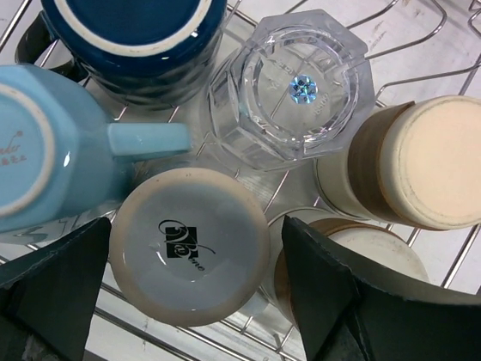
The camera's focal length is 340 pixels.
[request] If I tell a helper to swap the light blue octagonal mug seen at (4, 150) with the dark blue mug seen at (132, 17), in which direction would they carry the light blue octagonal mug seen at (4, 150) across the image, right or left?
[reply] Right
[request] Working left-to-right across the frame, which of the dark blue mug seen at (132, 17) and the light blue octagonal mug seen at (4, 150) gets handled last, the dark blue mug seen at (132, 17) or the light blue octagonal mug seen at (4, 150)?
[reply] The dark blue mug
[request] If you crop this photo from the top edge downward, is the light blue octagonal mug seen at (4, 150) the last of the two to be cut away, compared with the dark blue mug seen at (132, 17)?
[reply] Yes
